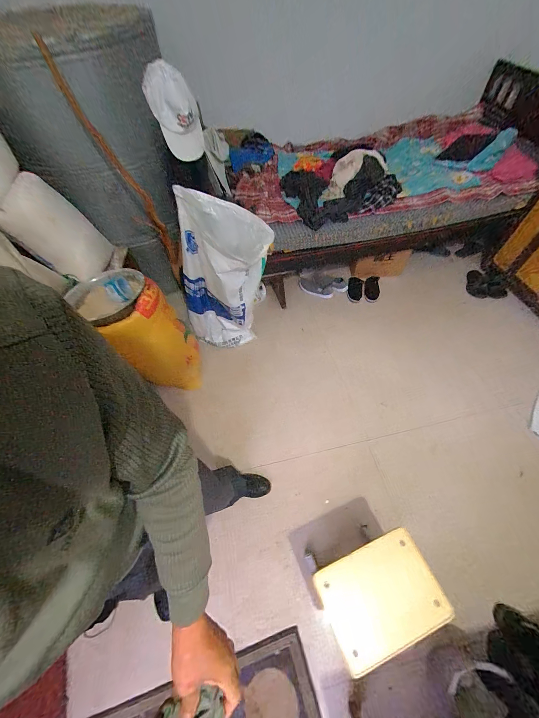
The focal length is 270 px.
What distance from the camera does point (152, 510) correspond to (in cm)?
36.6

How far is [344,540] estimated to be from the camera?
118.0 centimetres

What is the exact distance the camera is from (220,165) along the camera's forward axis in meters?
1.90

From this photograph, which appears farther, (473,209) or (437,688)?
(473,209)

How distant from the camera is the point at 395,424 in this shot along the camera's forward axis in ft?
4.98

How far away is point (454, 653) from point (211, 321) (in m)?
1.86

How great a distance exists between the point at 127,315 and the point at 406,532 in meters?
1.39

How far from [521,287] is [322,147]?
6.104 feet

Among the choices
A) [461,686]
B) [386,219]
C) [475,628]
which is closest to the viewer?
[461,686]

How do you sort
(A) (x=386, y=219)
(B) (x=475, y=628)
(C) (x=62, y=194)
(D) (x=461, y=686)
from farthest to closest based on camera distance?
(A) (x=386, y=219), (C) (x=62, y=194), (B) (x=475, y=628), (D) (x=461, y=686)

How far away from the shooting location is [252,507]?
1316 mm

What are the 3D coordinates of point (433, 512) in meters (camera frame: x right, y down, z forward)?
(0.779, 0.735, 1.280)

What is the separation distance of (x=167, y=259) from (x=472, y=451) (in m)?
2.00

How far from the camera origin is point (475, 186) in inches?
72.50

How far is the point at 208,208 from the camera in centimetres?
127.1

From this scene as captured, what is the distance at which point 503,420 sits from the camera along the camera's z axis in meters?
1.55

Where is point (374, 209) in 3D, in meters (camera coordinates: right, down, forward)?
(0.682, -0.969, 1.776)

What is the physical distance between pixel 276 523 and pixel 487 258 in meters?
2.30

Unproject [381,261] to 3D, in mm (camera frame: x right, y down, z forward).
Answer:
(833, -721, 2031)

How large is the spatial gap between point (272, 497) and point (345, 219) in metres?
1.73

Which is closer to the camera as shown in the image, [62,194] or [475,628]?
[475,628]

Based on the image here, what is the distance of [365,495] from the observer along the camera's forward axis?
1.29m
